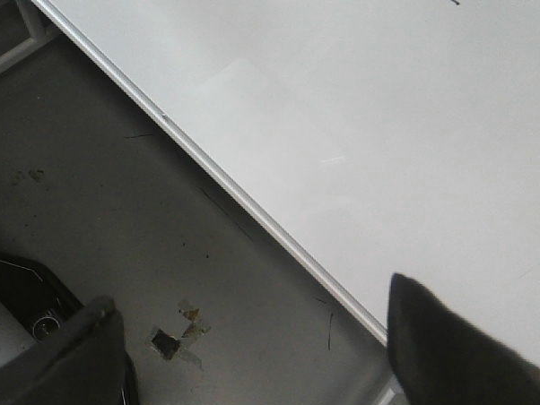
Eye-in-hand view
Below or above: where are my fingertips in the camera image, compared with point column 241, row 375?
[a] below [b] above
b
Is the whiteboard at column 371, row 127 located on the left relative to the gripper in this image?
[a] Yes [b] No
b
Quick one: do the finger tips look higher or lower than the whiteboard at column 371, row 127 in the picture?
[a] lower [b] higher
a
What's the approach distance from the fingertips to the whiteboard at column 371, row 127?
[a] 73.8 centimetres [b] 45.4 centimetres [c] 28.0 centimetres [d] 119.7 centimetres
c
